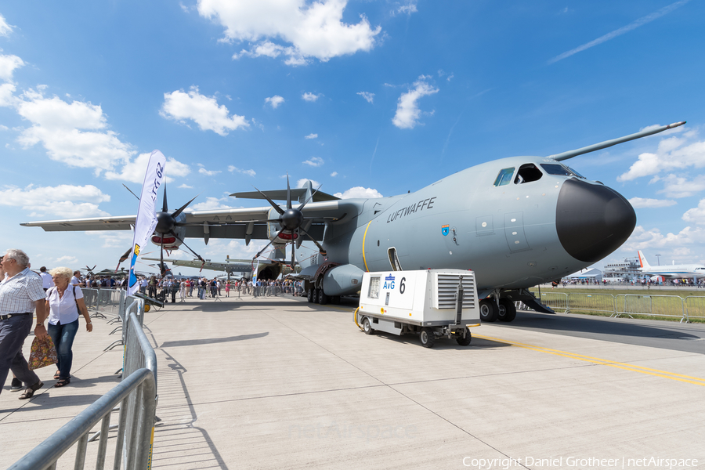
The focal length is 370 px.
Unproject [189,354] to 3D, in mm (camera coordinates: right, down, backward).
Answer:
(-3296, 2423, -7523)

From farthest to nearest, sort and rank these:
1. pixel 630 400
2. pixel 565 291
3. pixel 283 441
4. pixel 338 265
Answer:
pixel 565 291, pixel 338 265, pixel 630 400, pixel 283 441

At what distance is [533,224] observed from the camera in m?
9.34

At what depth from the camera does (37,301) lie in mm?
4680

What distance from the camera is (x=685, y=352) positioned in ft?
26.2

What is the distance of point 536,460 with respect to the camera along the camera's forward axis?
10.7 feet

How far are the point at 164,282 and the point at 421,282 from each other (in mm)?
20796

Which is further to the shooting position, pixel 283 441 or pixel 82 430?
pixel 283 441

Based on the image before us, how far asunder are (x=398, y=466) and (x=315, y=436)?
94cm

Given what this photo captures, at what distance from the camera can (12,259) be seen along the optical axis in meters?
4.71

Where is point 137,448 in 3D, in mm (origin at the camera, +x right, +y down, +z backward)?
(-1253, 1244, -2162)

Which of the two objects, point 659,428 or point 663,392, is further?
point 663,392

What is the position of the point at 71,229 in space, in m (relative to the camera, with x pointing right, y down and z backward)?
(-15.96, -0.29, -21.08)

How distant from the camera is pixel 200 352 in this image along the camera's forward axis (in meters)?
7.67

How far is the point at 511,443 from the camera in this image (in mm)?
3568

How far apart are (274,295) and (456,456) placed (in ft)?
110

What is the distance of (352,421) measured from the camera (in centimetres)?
410

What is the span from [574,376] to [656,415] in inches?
64.3

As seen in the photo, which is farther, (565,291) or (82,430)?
(565,291)

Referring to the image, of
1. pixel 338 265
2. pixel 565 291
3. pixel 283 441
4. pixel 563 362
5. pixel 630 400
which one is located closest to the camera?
pixel 283 441

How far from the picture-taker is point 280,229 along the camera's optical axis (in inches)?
728

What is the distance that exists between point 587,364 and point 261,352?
620cm

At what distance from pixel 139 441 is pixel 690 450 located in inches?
182
